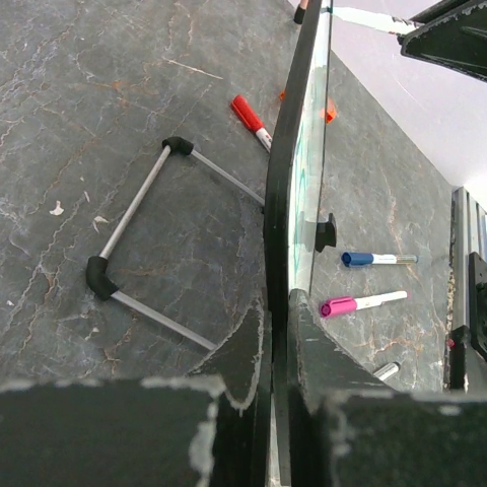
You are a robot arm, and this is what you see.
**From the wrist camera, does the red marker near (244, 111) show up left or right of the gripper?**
left

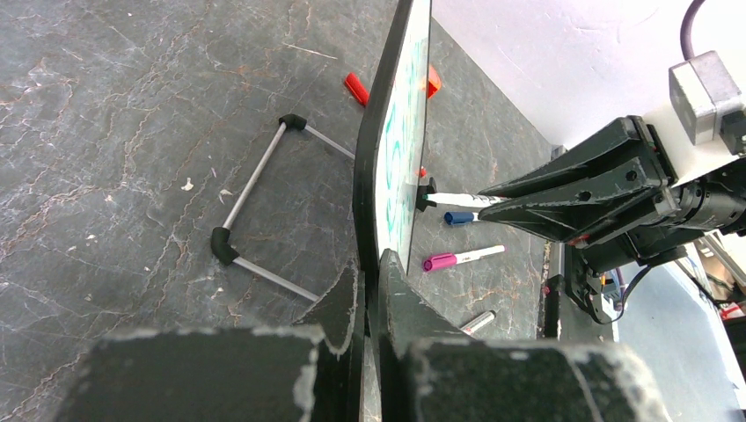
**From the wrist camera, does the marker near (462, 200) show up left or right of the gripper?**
right

